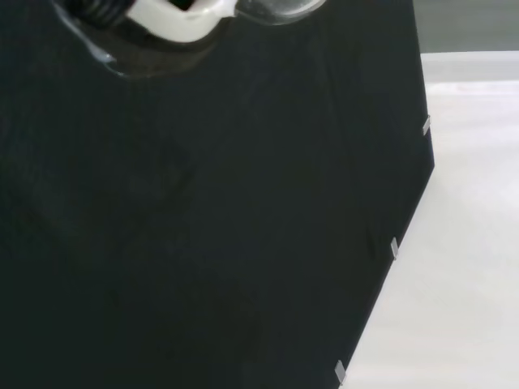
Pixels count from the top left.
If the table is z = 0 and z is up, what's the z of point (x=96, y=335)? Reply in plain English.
It's 0.0 centimetres up.

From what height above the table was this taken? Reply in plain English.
The camera is at 30.8 centimetres.

